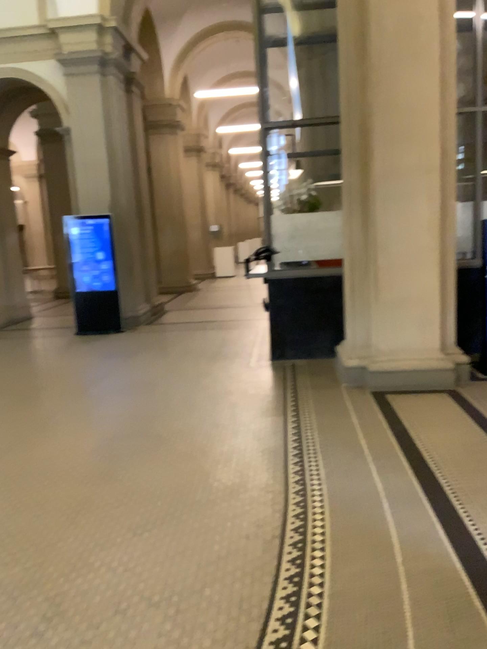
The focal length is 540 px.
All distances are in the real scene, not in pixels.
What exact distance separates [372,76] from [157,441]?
3.36 m

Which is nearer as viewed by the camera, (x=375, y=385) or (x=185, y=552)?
(x=185, y=552)

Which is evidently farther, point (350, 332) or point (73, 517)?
point (350, 332)

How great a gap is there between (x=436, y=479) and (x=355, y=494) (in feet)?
1.59

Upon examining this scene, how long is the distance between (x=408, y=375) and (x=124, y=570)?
3075 mm

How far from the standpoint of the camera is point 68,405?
15.3ft

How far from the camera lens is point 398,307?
4680mm

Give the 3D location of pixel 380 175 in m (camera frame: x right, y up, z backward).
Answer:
(1.13, 1.22, -4.51)

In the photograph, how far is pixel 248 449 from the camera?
355 centimetres

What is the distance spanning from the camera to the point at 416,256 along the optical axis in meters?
4.61

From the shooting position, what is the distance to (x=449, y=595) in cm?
208

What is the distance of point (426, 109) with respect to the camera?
4391mm

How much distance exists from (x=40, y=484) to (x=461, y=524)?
2.32m

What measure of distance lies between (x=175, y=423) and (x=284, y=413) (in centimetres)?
84

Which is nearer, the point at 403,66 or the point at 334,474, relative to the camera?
the point at 334,474

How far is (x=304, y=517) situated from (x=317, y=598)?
59cm

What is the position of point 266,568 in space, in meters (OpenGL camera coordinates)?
(0.09, -1.04, -2.30)

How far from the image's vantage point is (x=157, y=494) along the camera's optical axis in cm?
300

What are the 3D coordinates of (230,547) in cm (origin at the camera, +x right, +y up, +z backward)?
(-6, -102, -246)

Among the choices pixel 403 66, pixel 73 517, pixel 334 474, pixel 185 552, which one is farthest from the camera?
pixel 403 66

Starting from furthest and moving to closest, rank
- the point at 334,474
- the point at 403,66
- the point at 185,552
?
the point at 403,66
the point at 334,474
the point at 185,552

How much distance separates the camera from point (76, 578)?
2.31 metres

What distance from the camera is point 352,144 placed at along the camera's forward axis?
4.63 metres
